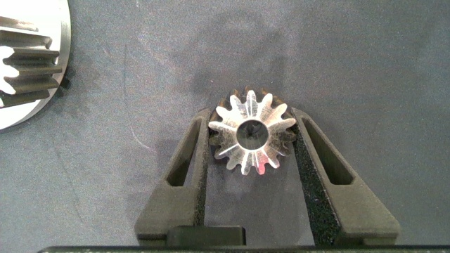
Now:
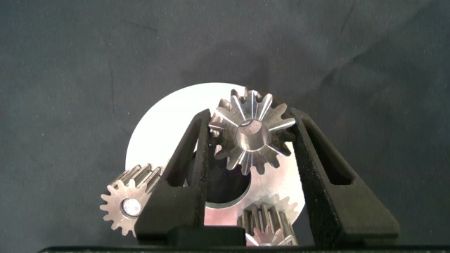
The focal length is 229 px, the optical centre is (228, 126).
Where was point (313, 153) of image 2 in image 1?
on the gripper
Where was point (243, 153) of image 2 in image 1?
moved
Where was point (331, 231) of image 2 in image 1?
on the gripper
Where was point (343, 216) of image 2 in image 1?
on the gripper
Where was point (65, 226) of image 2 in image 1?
out of view
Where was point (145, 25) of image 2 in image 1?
out of view
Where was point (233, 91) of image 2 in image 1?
moved
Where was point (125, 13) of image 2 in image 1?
out of view
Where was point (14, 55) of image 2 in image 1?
out of view
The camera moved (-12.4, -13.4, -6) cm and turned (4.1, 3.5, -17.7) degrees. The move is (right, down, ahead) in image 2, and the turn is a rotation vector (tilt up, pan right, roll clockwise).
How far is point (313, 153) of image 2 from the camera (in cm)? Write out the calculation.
Match in image 1: it moves with the camera, so can't triangulate
Estimated depth ≈ 8.8 cm
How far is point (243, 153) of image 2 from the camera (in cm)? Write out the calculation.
Match in image 1: it moved, so can't triangulate
Estimated depth ≈ 10.7 cm
